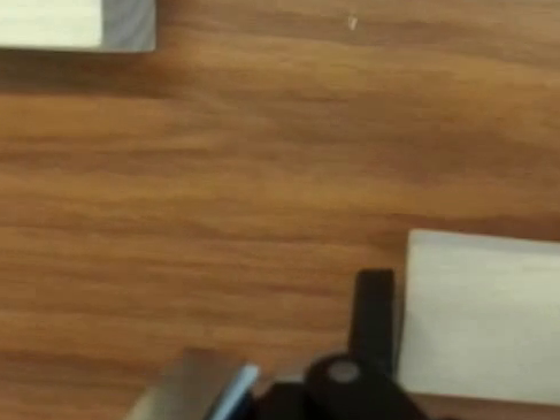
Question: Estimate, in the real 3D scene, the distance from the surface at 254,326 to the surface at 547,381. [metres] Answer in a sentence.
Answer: The surface at 547,381 lies at a distance from the surface at 254,326 of about 0.074 m.

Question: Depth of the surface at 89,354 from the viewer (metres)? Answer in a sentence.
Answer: The depth of the surface at 89,354 is 0.212 m.

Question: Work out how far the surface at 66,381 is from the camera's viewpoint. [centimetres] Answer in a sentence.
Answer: The range from the camera to the surface at 66,381 is 21.5 cm.

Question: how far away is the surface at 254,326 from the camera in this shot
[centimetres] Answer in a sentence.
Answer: The z-distance from the camera to the surface at 254,326 is 20.2 cm.

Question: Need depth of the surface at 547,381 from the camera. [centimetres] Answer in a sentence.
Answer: The surface at 547,381 lies at roughly 15.4 cm from the camera.

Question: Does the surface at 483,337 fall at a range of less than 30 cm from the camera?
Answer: Yes.

